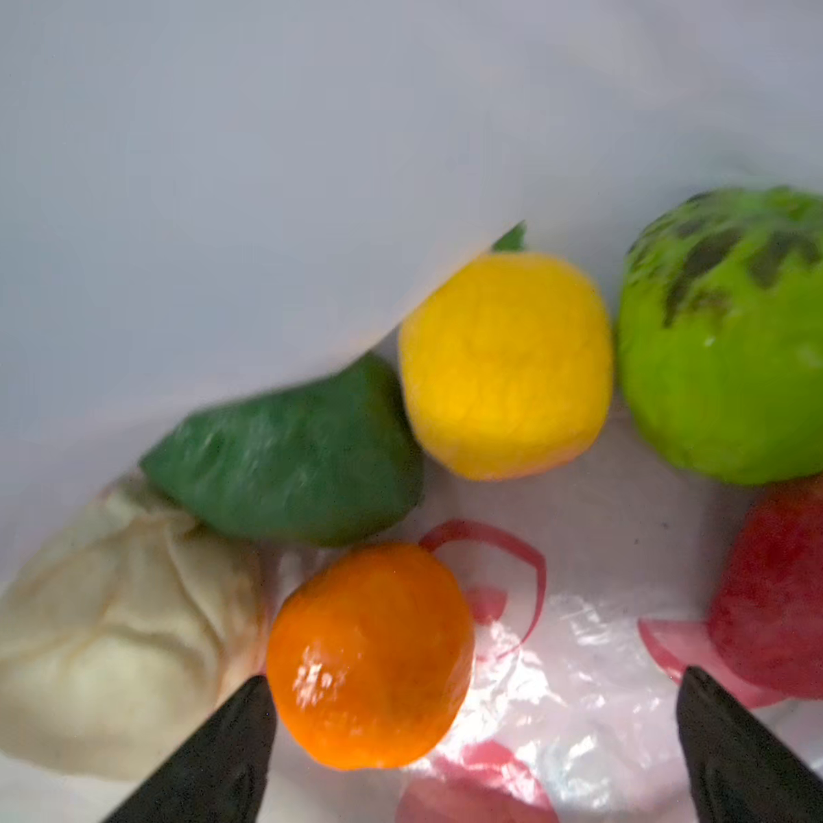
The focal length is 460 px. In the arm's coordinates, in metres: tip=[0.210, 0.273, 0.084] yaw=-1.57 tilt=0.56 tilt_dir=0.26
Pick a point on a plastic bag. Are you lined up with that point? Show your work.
Plastic bag: at (167, 201)
Going straight down, the gripper lands at: (495, 594)
Offset right in the image ~ -0.132 m
Offset up in the image ~ 0.143 m
Image right, in the arm's axes = (cos(yaw), sin(yaw)) = (cos(-1.57), sin(-1.57)) = (0.001, -1.000)
Image up, in the arm's axes = (-sin(yaw), cos(yaw)) = (1.000, 0.001)
Move = offset right * image right + offset up * image up = -0.132 * (0.001, -1.000) + 0.143 * (1.000, 0.001) = (0.143, 0.132) m
Goal = tip + move = (0.210, 0.273) + (0.143, 0.132) = (0.353, 0.405) m
Length of the move = sqrt(0.143**2 + 0.132**2) = 0.195 m
Lined up (within 0.02 m)? 0.195 >= 0.02, so no
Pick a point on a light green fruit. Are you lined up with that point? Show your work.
Light green fruit: at (789, 310)
Going straight down, the gripper lands at: (495, 594)
Offset right in the image ~ 0.068 m
Offset up in the image ~ 0.073 m
Image right, in the arm's axes = (cos(yaw), sin(yaw)) = (cos(-1.57), sin(-1.57)) = (0.001, -1.000)
Image up, in the arm's axes = (-sin(yaw), cos(yaw)) = (1.000, 0.001)
Move = offset right * image right + offset up * image up = 0.068 * (0.001, -1.000) + 0.073 * (1.000, 0.001) = (0.073, -0.068) m
Goal = tip + move = (0.210, 0.273) + (0.073, -0.068) = (0.283, 0.205) m
Length of the move = sqrt(0.073**2 + (-0.068)**2) = 0.100 m
Lined up (within 0.02 m)? 0.100 >= 0.02, so no
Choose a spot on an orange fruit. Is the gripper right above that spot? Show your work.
Orange fruit: at (373, 636)
Going straight down, the gripper lands at: (495, 594)
Offset right in the image ~ -0.028 m
Offset up in the image ~ 0.001 m
Image right, in the arm's axes = (cos(yaw), sin(yaw)) = (cos(-1.57), sin(-1.57)) = (0.001, -1.000)
Image up, in the arm's axes = (-sin(yaw), cos(yaw)) = (1.000, 0.001)
Move = offset right * image right + offset up * image up = -0.028 * (0.001, -1.000) + 0.001 * (1.000, 0.001) = (0.001, 0.028) m
Goal = tip + move = (0.210, 0.273) + (0.001, 0.028) = (0.211, 0.301) m
Length of the move = sqrt(0.001**2 + 0.028**2) = 0.028 m
Lined up (within 0.02 m)? 0.028 >= 0.02, so no
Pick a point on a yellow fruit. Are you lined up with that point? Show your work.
Yellow fruit: at (506, 347)
Going straight down, the gripper lands at: (495, 594)
Offset right in the image ~ 0.009 m
Offset up in the image ~ 0.070 m
Image right, in the arm's axes = (cos(yaw), sin(yaw)) = (cos(-1.57), sin(-1.57)) = (0.001, -1.000)
Image up, in the arm's axes = (-sin(yaw), cos(yaw)) = (1.000, 0.001)
Move = offset right * image right + offset up * image up = 0.009 * (0.001, -1.000) + 0.070 * (1.000, 0.001) = (0.070, -0.009) m
Goal = tip + move = (0.210, 0.273) + (0.070, -0.009) = (0.280, 0.264) m
Length of the move = sqrt(0.070**2 + (-0.009)**2) = 0.071 m
Lined up (within 0.02 m)? 0.071 >= 0.02, so no
